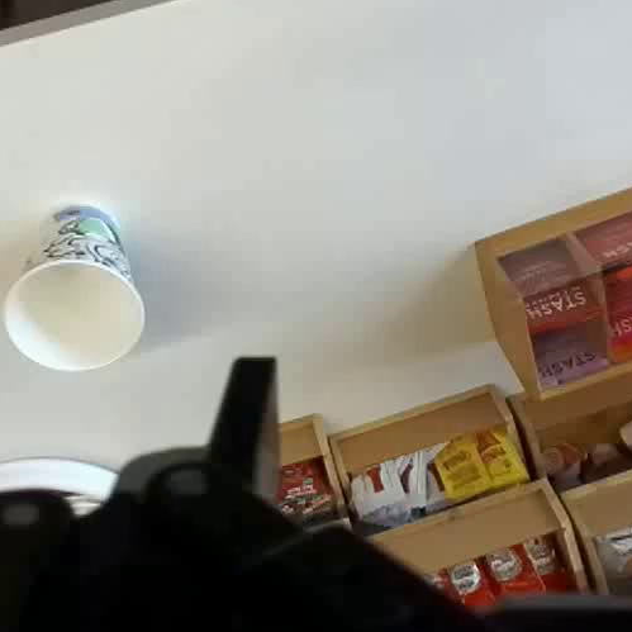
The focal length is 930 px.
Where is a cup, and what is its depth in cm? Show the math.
Pixel: (75, 308)
Opposite edges: (45, 365), (118, 236)
Size in pixels = √((118 − 45)² + (365 − 236)²) = 148 px
Real size ≈ 10.1 cm
Depth = focal length × real size ÷ size in pixels = 930 × 10.1 ÷ 148 = 63.5 cm
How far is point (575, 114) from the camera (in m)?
0.736
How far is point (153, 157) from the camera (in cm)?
68.5
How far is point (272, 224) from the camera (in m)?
0.736
